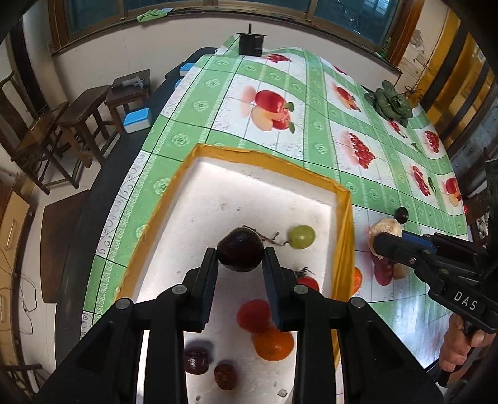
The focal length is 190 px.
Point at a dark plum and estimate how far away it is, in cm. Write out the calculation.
Location: (240, 253)
Endpoints: (224, 265), (259, 236)
Apparent size = √((259 - 224)² + (265 - 236)²) = 45 px
Physical size ≈ 2.9 cm
Depth = focal length × physical size / apparent size = 190 × 2.9 / 45 = 12.2 cm
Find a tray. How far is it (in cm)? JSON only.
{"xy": [341, 199], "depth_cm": 20.4}
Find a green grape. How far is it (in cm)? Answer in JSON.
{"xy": [300, 237], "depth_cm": 18.5}
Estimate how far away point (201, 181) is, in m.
0.217
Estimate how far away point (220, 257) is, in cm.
11.5
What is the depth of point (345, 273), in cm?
15.9
